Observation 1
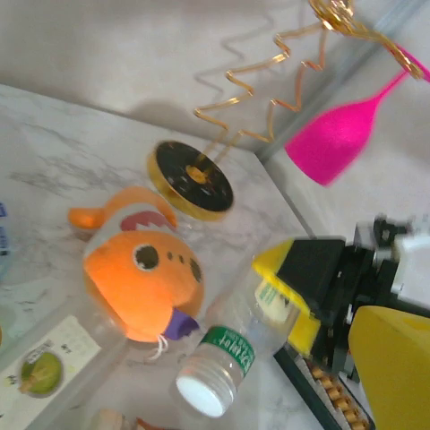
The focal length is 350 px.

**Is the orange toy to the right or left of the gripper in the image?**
left

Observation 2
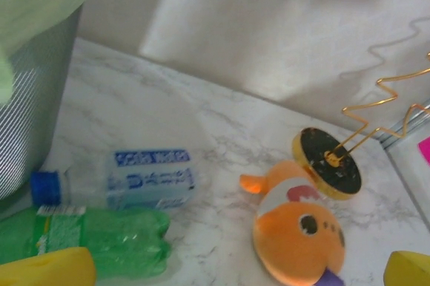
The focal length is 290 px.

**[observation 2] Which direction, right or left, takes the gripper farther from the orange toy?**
left

